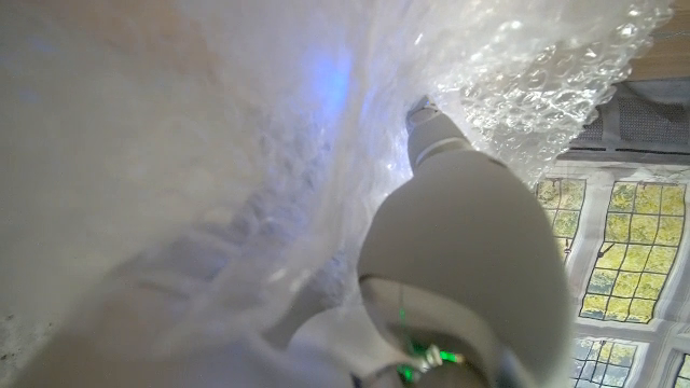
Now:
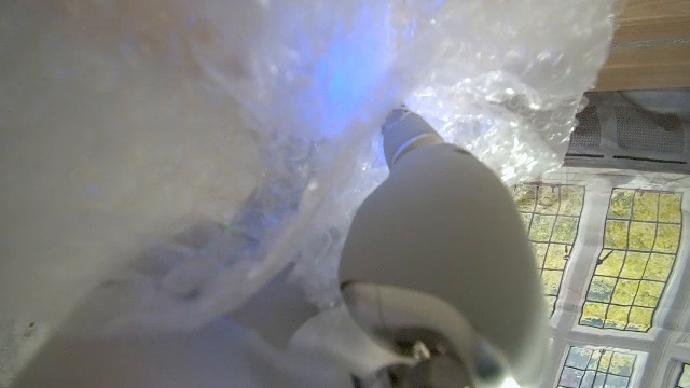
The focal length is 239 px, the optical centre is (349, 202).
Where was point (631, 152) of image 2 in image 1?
[634, 144]
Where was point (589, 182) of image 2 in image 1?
[590, 176]
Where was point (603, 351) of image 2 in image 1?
[603, 343]
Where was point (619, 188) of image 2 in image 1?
[621, 181]
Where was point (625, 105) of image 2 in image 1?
[629, 96]
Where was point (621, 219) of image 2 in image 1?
[623, 212]
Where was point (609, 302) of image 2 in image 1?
[610, 294]
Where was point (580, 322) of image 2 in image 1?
[581, 314]
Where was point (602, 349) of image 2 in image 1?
[602, 341]
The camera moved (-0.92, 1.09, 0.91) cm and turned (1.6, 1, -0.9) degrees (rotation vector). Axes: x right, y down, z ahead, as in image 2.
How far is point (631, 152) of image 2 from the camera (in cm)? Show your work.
Match in image 1: (634, 144)
Lens distortion: small
Without the rotation = (634, 144) rotated by (-1.6, -1, 0.9) degrees = (623, 156)
Disparity in x = 623 - 631 = -8 px, too small to triangulate
Estimated depth ~ 56.7 cm
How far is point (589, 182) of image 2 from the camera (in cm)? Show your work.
Match in image 1: (590, 176)
Lens distortion: small
Without the rotation = (590, 176) rotated by (-1.6, -1, 0.9) degrees = (581, 187)
Disparity in x = 581 - 589 = -8 px, too small to triangulate
Estimated depth ~ 57.4 cm
